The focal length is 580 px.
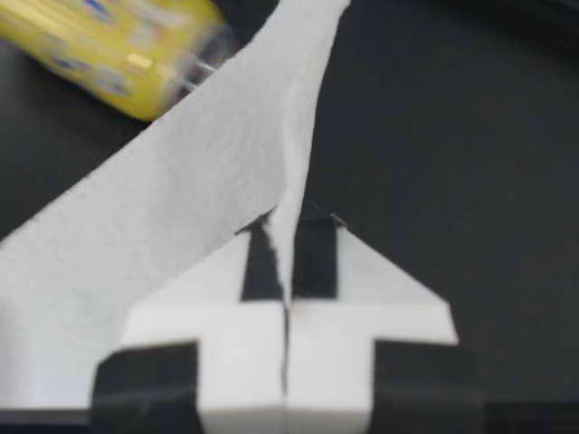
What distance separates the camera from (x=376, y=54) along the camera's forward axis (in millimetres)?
337

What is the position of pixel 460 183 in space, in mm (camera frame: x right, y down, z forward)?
(91, -22, 300)

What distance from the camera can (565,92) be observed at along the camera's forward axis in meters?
0.328

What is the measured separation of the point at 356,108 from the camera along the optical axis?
1.046 ft

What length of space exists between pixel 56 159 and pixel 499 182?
0.231 m

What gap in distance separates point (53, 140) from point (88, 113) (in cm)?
2.4

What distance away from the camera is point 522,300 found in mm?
273

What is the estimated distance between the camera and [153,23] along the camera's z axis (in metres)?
0.264

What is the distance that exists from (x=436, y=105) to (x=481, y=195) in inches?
2.35

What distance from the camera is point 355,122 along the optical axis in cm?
31.4

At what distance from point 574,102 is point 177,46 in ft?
0.727

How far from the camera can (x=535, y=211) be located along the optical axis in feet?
0.965

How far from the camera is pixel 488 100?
1.063 ft

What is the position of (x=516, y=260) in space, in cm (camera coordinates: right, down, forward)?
(11.2, 1.7, 28.2)

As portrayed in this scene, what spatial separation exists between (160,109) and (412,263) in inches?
5.57

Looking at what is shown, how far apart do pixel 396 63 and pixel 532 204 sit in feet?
0.364

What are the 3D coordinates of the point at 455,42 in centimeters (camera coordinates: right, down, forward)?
(10.0, -10.9, 34.2)

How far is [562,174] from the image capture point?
0.304m
